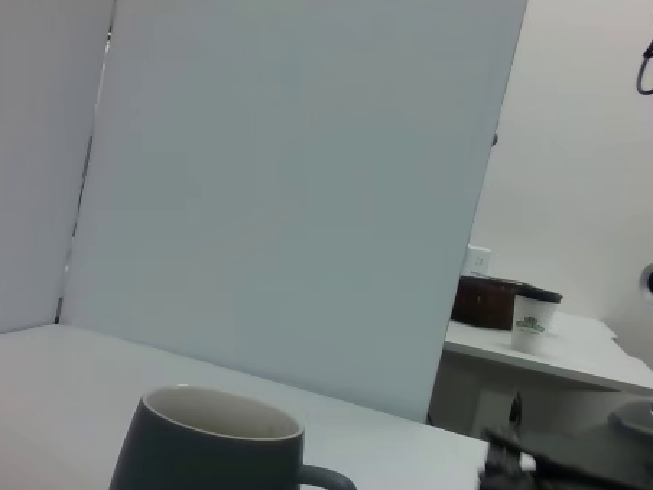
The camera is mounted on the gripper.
point column 450, row 292 depth (from camera): 88.6 centimetres.
point column 62, row 75 distance to camera: 84.6 centimetres.
point column 71, row 203 / point column 62, row 75 distance: 14.5 centimetres.
point column 562, row 249 distance from viewpoint: 241.3 centimetres.
point column 647, row 149 distance from viewpoint: 234.9 centimetres.
point column 283, row 422 distance from lens: 45.2 centimetres.
